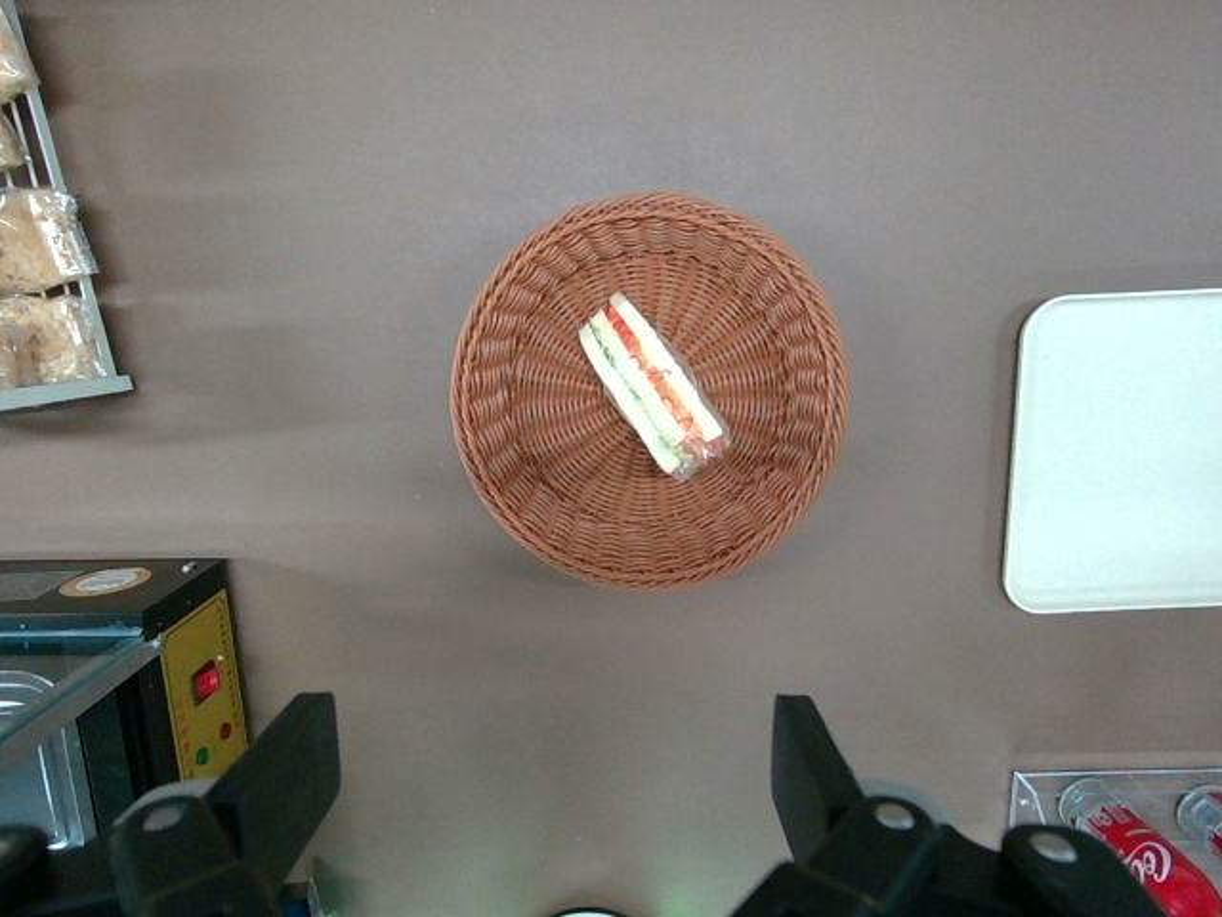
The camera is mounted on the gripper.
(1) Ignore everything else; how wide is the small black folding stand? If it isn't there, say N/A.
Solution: N/A
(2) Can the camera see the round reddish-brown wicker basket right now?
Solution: Yes.
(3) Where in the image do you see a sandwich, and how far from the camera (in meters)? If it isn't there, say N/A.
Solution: (650, 384), 0.507 m
